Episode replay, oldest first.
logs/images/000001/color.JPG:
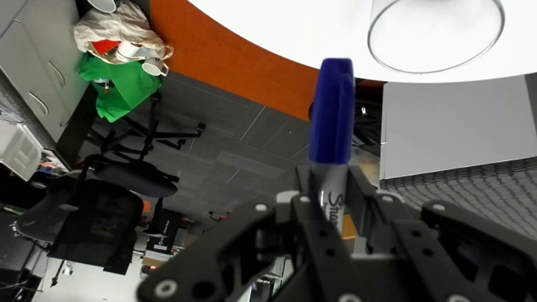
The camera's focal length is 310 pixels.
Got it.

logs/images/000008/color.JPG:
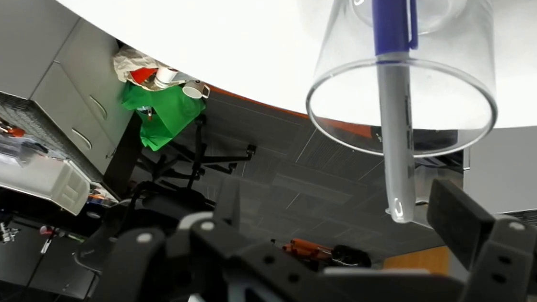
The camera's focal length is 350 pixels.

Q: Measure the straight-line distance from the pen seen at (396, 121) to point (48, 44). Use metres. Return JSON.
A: {"answer_m": 1.30}
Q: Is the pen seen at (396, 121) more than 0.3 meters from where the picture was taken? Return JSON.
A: {"answer": false}
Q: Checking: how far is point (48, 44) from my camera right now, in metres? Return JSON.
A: {"answer_m": 1.15}
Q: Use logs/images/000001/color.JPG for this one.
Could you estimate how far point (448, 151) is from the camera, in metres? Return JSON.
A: {"answer_m": 1.02}
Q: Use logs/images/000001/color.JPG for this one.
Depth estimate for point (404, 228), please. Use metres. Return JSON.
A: {"answer_m": 0.10}
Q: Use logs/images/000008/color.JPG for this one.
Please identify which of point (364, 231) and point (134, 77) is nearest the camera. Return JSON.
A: {"answer": "point (134, 77)"}
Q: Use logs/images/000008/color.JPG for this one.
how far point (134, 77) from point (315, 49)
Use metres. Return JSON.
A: {"answer_m": 1.41}
